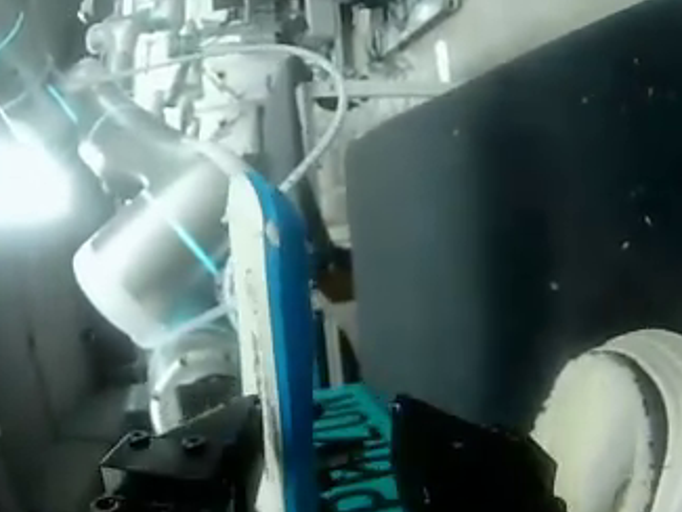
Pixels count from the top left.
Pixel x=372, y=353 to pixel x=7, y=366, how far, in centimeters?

I'd say 371.5 cm.

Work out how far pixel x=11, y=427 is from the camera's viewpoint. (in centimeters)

I'd say 273.4 cm.

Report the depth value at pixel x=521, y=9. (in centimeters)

115.5 cm.

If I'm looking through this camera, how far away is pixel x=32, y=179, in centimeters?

About 303.5 cm.

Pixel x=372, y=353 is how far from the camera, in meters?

Around 0.649 m.

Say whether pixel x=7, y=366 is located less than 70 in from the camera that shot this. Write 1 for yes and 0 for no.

0

